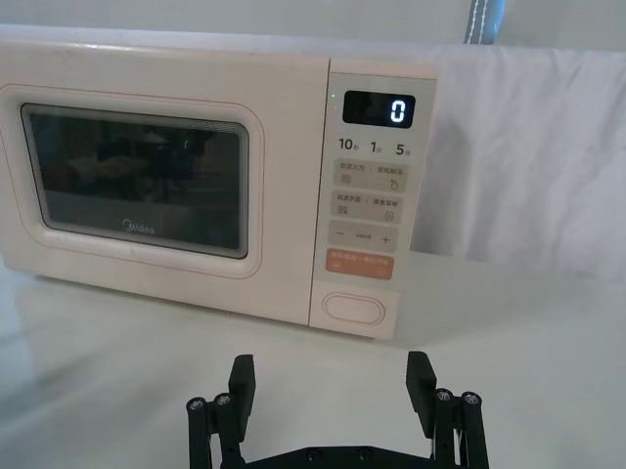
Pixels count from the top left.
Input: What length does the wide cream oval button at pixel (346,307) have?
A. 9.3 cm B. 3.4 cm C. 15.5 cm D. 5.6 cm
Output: D. 5.6 cm
